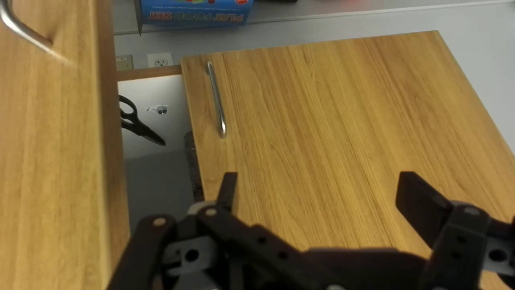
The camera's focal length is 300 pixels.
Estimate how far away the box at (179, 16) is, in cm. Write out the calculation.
Real size ≈ 28.1 cm
Edges: (139, 16), (248, 16)
Size in the image = 248 − 139 = 109 px
Depth = focal length × real size ÷ size in the image = 300 × 28.1 ÷ 109 = 77.3 cm
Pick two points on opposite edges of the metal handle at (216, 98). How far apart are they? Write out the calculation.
Real size ≈ 10.6 cm
Edges: (210, 61), (224, 138)
Size in the image = √((224 − 210)² + (138 − 61)²) = 78 px
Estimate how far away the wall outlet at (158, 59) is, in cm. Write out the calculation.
Real size ≈ 6.6 cm
Edges: (148, 61), (172, 58)
Size in the image = √((172 − 148)² + (61 − 58)²) = 24 px
Depth = focal length × real size ÷ size in the image = 300 × 6.6 ÷ 24 = 82.5 cm
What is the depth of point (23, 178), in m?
0.161
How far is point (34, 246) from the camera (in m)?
0.147
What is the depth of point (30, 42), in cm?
19.4
